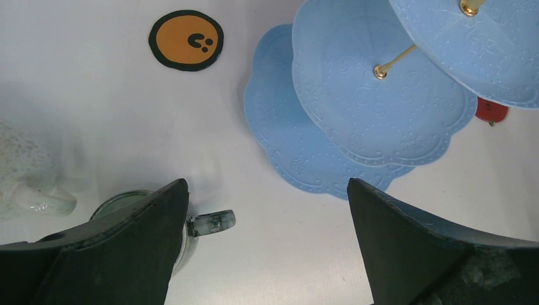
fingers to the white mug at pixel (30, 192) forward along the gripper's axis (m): 0.034
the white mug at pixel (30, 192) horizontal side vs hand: left
